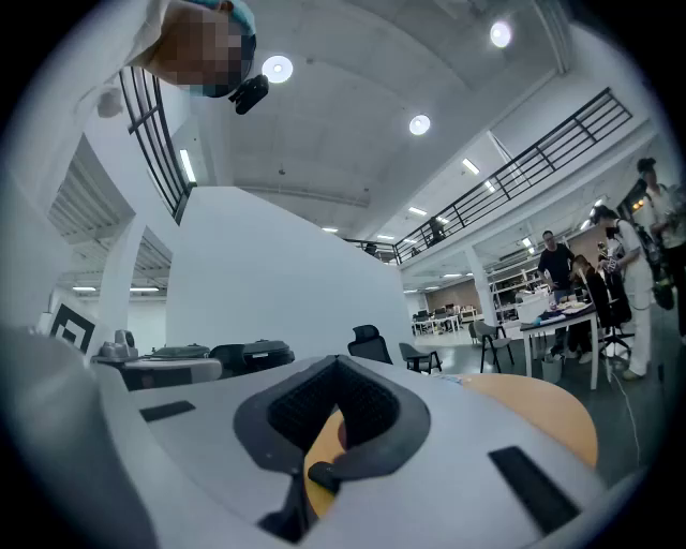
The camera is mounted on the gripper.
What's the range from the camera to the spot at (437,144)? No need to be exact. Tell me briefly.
Approximately 3.2 m.
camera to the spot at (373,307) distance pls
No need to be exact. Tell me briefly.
Estimated at 2.5 m.
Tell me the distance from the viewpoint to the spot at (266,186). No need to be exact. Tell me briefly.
4.3 m.
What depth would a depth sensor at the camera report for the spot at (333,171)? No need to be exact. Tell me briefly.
I'd say 4.3 m.
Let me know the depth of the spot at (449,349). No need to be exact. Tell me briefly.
3.3 m from the camera.
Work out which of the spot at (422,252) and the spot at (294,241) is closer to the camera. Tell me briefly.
The spot at (294,241) is nearer the lens.
